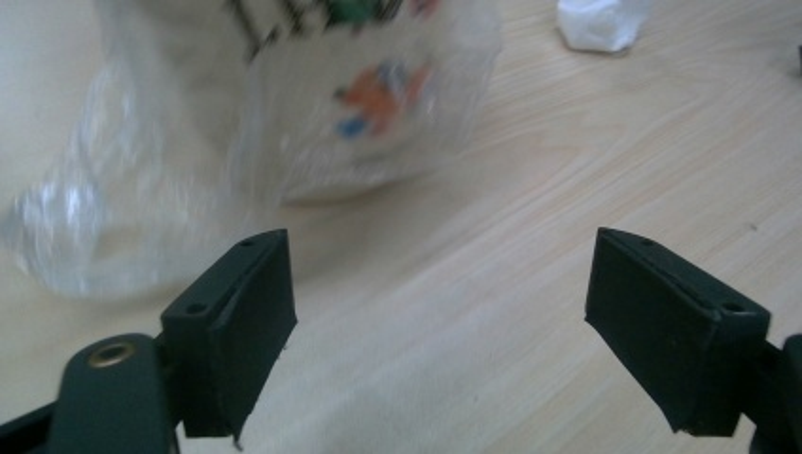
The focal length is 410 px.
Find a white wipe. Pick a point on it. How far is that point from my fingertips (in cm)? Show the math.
Where the fingertips would meet: pixel (436, 254), depth ≈ 11.4 cm
White wipe: pixel (600, 23), depth ≈ 28.8 cm
Ahead = object depth - fingertip depth = 28.8 - 11.4 = 17.4 cm
Right of the fingertips ≈ 13.1 cm
Down from the fingertips ≈ -15.2 cm
Straight-line distance = sqrt(ahead^2 + right^2 + down^2) = sqrt(17.4^2 + 13.1^2 + (-15.2)^2) = 26.6 cm
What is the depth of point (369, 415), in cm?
15.2
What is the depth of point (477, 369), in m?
0.16
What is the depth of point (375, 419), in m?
0.15
